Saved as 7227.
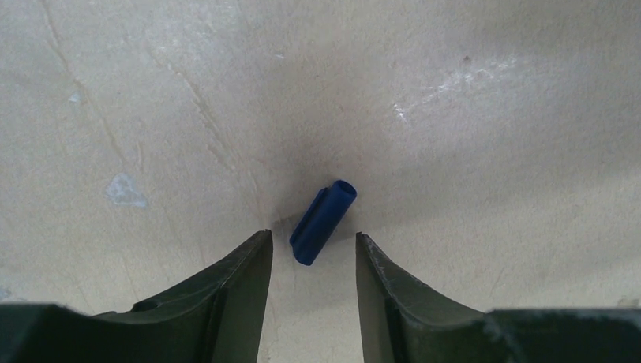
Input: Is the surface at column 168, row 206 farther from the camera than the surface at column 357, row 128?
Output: yes
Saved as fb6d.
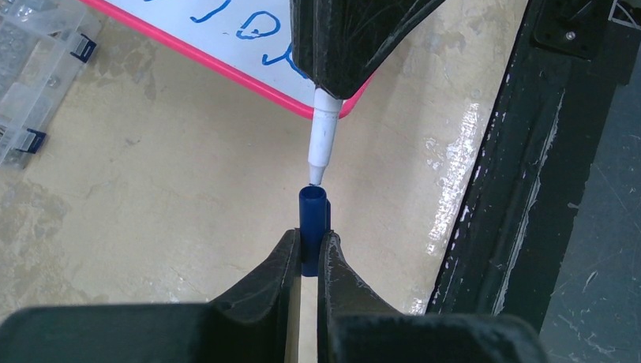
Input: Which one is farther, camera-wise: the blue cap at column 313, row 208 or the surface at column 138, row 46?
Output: I think the surface at column 138, row 46.
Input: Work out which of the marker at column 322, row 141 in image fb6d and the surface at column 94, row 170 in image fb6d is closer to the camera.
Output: The marker at column 322, row 141 in image fb6d is closest.
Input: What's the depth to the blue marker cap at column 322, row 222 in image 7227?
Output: 14.8 centimeters.
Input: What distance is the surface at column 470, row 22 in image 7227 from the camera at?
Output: Approximately 11.3 centimeters.
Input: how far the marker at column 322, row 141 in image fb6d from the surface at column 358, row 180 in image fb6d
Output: Somewhere around 25.3 centimeters.
